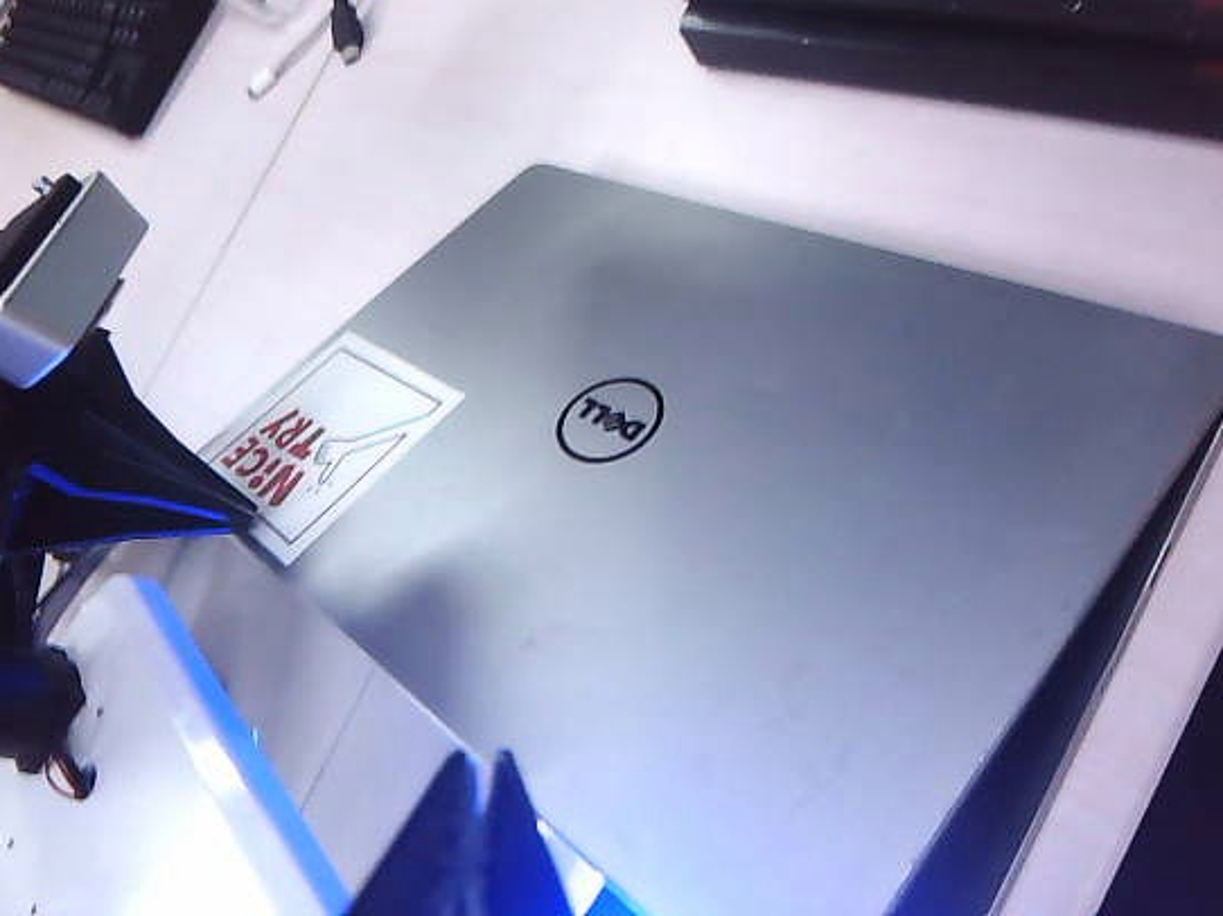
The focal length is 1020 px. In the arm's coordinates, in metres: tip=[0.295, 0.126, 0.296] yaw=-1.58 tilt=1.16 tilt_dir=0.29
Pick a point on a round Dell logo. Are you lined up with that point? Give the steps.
Round Dell logo: pixel (610, 420)
Where the gripper would land if it went straight down: (1095, 904)
Offset right in the picture ≈ -0.121 m
Offset up in the picture ≈ 0.155 m
Picture right, in the arm's axes = (cos(yaw), sin(yaw)) = (cos(-1.58), sin(-1.58)) = (-0.009, -1.000)
Picture up, in the arm's axes = (-sin(yaw), cos(yaw)) = (1.000, -0.009)
Move = offset right · picture right + offset up · picture up = -0.121 · (-0.009, -1.000) + 0.155 · (1.000, -0.009) = (0.156, 0.120) m
Target = tip + move = (0.295, 0.126) + (0.156, 0.120) = (0.451, 0.246) m
Length of the move = √(0.156² + 0.120²) = 0.197 m
Lined up (within 0.02 m)? 0.197 ≥ 0.02, so no
